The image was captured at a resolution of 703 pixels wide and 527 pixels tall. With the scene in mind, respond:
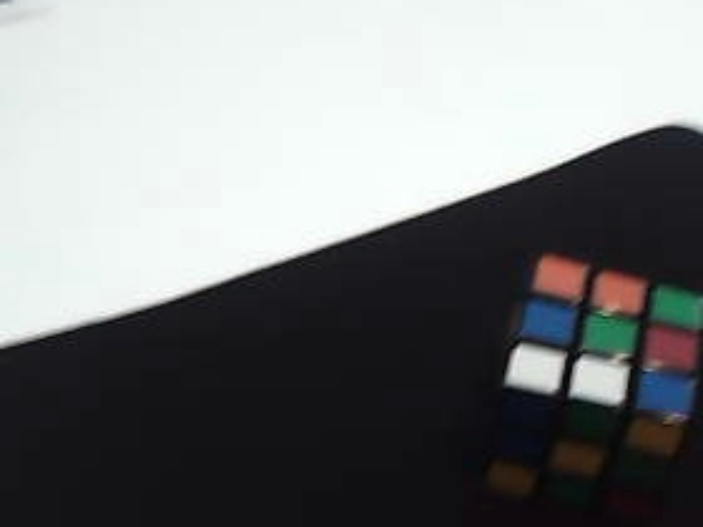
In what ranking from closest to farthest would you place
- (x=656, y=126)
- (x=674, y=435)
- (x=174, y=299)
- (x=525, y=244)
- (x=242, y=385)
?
1. (x=674, y=435)
2. (x=242, y=385)
3. (x=174, y=299)
4. (x=525, y=244)
5. (x=656, y=126)

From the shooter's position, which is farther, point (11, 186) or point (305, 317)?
point (11, 186)

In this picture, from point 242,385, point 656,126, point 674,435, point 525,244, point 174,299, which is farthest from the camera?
point 656,126

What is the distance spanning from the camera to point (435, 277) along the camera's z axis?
447mm

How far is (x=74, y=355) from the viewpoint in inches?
16.05

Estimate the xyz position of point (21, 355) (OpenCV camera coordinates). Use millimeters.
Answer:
(-117, 33, 406)

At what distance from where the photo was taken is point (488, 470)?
0.376 metres

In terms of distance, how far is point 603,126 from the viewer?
0.525 meters

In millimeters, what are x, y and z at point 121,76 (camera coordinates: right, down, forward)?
(-104, -84, 521)

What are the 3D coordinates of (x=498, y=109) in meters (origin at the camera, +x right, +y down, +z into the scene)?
(0.068, -0.071, 0.527)

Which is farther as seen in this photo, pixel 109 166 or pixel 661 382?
pixel 109 166

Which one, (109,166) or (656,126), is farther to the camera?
(656,126)

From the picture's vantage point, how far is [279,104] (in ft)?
1.693

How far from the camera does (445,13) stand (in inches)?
22.65

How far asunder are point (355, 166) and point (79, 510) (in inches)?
7.75

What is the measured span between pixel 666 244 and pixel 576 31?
15.1 centimetres

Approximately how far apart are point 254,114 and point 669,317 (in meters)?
0.223

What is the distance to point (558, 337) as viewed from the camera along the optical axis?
1.157 ft

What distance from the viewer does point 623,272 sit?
45.7 cm

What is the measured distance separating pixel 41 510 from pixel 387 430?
118 mm

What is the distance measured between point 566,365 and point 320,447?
3.64 inches

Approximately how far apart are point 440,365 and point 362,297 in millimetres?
42

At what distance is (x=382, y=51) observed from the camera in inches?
21.62
